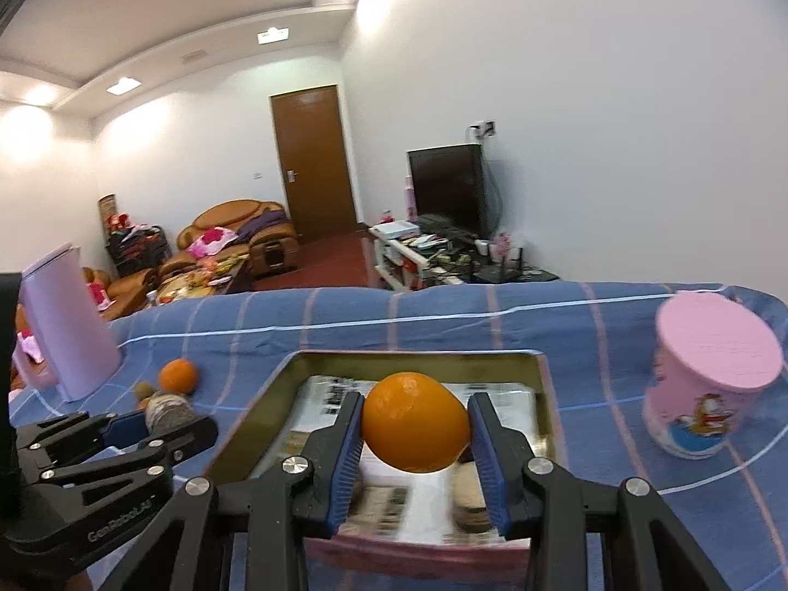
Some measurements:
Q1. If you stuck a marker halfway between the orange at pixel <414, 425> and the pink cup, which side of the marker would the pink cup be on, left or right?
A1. Right.

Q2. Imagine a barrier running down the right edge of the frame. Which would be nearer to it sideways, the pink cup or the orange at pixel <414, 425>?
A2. The pink cup.

